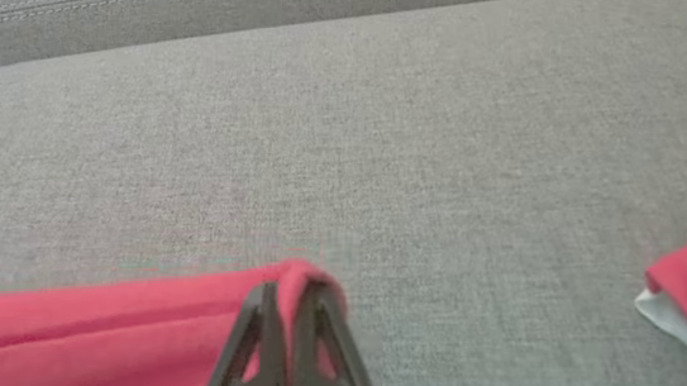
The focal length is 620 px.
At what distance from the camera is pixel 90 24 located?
1.361 ft

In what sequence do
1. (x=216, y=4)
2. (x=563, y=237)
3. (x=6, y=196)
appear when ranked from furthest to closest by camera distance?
1. (x=216, y=4)
2. (x=6, y=196)
3. (x=563, y=237)

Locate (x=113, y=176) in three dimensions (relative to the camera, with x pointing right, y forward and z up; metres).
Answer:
(-0.082, 0.216, 0.006)

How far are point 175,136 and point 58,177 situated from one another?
0.045 metres

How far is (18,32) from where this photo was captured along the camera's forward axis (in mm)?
417

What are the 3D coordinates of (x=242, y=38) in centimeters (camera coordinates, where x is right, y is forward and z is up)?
(-4.8, 29.8, 7.3)

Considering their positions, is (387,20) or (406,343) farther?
(387,20)

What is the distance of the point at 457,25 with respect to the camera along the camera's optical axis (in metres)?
0.284

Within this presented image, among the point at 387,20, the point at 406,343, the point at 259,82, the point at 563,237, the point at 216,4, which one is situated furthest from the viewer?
the point at 216,4

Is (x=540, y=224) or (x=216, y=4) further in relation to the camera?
(x=216, y=4)

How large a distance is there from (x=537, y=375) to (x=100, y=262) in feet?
0.422

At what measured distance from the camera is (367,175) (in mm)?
207

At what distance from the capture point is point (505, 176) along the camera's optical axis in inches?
7.95

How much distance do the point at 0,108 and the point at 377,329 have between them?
0.203 meters

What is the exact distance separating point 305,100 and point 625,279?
0.128 metres

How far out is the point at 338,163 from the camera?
0.695 feet

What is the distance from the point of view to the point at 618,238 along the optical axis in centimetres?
18.2

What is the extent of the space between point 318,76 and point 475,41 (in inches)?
2.66

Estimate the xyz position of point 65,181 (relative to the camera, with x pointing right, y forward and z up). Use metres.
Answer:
(-0.100, 0.216, 0.004)

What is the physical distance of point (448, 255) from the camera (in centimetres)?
18.1

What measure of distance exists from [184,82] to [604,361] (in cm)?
19.4

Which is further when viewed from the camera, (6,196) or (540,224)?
(6,196)

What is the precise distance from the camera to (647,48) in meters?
0.253
